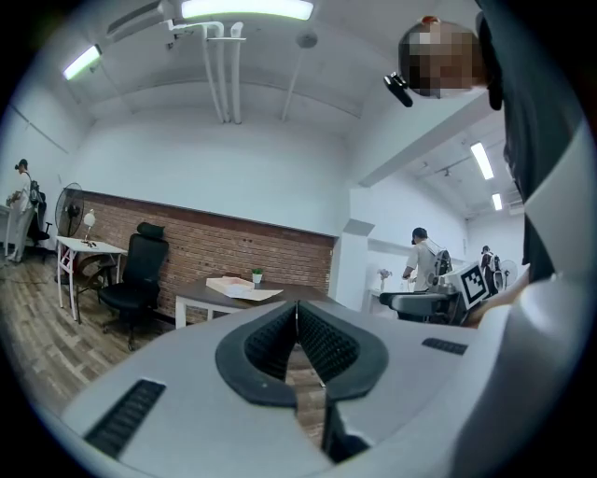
depth at pixel [302, 164] (centimeters): 181
dist pixel [217, 144] to the brick wall at [215, 247] (centimeters): 137
pixel [201, 221] depth estimate (centimeters): 151
